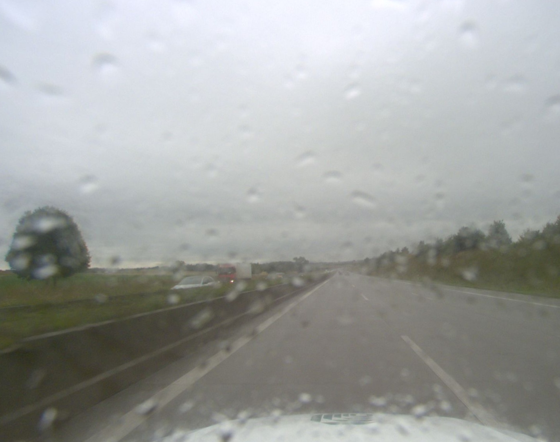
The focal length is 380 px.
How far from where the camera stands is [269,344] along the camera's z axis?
803cm

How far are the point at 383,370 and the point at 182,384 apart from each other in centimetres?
291

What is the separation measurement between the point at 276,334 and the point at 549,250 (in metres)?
37.6

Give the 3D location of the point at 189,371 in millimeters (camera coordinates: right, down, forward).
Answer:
(-1352, 2283, 5847)

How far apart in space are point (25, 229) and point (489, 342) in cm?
4989

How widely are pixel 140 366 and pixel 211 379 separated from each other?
1009 millimetres

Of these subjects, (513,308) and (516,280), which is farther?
(516,280)

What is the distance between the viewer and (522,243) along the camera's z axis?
45621mm

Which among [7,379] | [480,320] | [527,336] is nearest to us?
[7,379]

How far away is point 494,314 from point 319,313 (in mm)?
6031

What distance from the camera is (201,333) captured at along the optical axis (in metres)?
8.14

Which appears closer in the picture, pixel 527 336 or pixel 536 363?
pixel 536 363

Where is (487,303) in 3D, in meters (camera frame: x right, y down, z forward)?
(9.25, 3.59, 15.43)

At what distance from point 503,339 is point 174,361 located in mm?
6693

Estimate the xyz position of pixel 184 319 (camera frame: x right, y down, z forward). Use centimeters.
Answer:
(-180, 193, 759)

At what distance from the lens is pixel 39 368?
4066 mm

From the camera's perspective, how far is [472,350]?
6448 mm

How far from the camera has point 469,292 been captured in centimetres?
2368

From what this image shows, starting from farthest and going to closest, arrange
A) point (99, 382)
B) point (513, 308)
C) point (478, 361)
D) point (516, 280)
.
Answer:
point (516, 280), point (513, 308), point (478, 361), point (99, 382)

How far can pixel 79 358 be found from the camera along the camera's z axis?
4679 millimetres

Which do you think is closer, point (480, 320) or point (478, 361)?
point (478, 361)

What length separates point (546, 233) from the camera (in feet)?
143

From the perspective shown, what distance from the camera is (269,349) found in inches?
289
